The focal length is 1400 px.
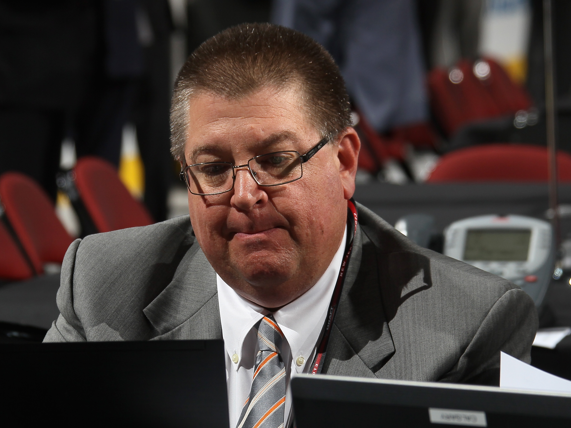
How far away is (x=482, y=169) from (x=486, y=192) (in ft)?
4.39

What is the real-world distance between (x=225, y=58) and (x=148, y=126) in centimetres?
704

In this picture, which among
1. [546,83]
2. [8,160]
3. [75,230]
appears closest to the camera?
[546,83]

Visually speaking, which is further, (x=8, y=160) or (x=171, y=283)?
(x=8, y=160)

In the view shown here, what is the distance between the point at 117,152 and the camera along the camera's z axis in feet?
27.4

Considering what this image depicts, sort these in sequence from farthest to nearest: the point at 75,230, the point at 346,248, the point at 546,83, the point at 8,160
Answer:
the point at 75,230
the point at 8,160
the point at 546,83
the point at 346,248

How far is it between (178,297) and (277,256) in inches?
18.3

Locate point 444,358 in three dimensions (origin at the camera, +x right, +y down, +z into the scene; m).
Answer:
(0.25, 0.23, 2.24)

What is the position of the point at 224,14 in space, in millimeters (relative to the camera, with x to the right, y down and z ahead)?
(-493, -1603, 11215)

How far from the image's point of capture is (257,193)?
219cm

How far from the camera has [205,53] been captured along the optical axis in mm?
2362

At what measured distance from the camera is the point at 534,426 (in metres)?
1.39

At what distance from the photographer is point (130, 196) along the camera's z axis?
6158mm

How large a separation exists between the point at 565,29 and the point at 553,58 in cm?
1210

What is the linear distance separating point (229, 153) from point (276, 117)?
0.31 feet

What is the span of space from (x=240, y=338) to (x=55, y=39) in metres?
5.10

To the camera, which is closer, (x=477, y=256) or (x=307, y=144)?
(x=307, y=144)

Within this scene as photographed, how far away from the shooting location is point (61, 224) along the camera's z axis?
19.3 ft

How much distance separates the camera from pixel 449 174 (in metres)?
5.92

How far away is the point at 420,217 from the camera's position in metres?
3.76

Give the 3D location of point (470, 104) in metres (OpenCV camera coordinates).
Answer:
(1.77, -1.04, 13.38)

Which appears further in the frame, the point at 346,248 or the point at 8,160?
the point at 8,160

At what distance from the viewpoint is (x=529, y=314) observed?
7.77 feet
